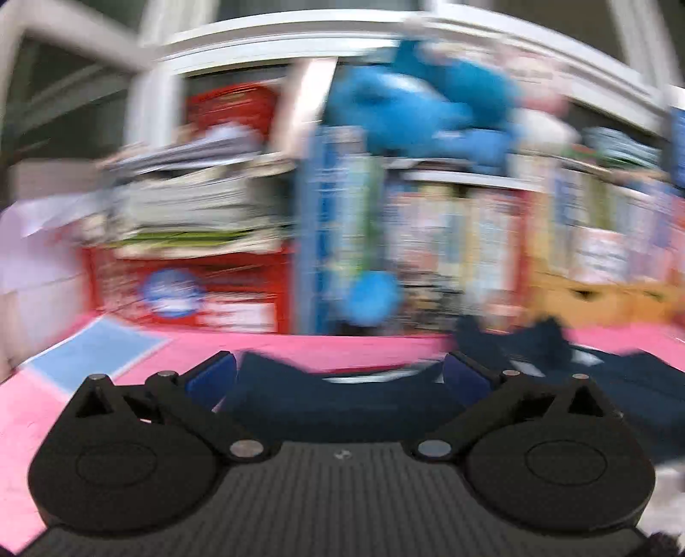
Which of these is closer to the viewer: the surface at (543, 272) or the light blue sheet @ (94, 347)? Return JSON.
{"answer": "light blue sheet @ (94, 347)"}
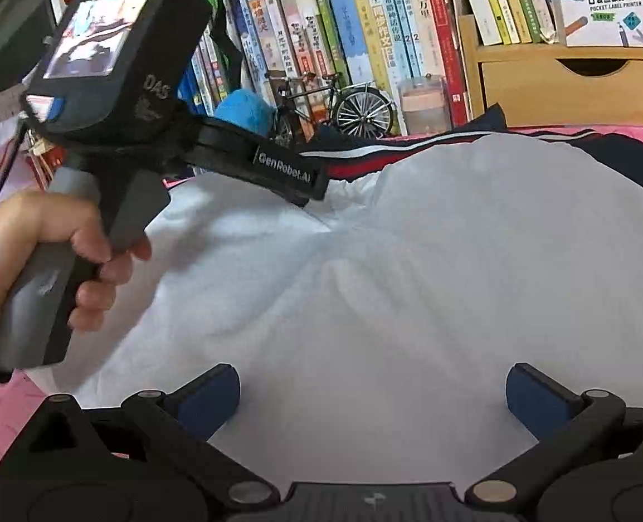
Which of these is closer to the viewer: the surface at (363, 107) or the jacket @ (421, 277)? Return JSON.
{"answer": "jacket @ (421, 277)"}
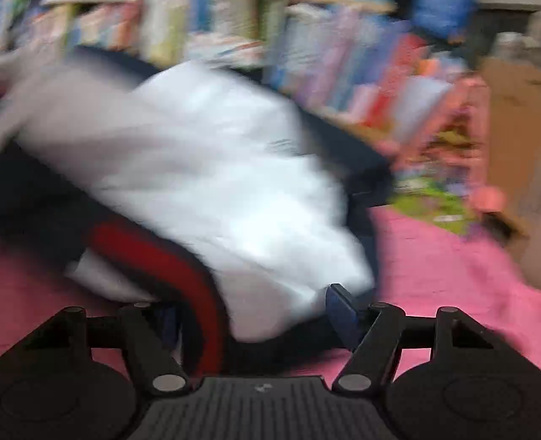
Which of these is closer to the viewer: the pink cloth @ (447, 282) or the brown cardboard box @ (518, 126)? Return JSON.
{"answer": "pink cloth"}
